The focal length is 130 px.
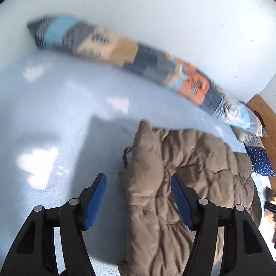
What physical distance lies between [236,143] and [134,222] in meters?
0.984

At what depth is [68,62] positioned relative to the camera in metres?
0.464

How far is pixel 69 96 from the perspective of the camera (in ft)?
1.148

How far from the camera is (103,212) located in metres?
0.206

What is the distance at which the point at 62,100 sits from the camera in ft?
1.075

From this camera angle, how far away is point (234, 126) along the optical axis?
2.555 ft

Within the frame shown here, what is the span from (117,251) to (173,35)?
3.933 feet

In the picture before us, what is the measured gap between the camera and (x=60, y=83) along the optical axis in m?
0.365

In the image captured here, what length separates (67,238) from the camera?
0.132 feet

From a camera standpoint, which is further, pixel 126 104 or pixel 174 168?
pixel 126 104

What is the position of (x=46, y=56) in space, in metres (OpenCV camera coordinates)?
(-0.453, -0.413, 0.435)

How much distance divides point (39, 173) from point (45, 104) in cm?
19.9

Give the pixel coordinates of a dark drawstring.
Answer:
(125,156)

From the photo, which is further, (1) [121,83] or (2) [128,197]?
(1) [121,83]

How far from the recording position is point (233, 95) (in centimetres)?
107.3

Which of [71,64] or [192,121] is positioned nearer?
[71,64]

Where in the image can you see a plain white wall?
(182, 25)

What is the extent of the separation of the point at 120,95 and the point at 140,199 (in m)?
0.388

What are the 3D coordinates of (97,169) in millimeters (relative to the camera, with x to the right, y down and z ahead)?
(-85, 66, 258)
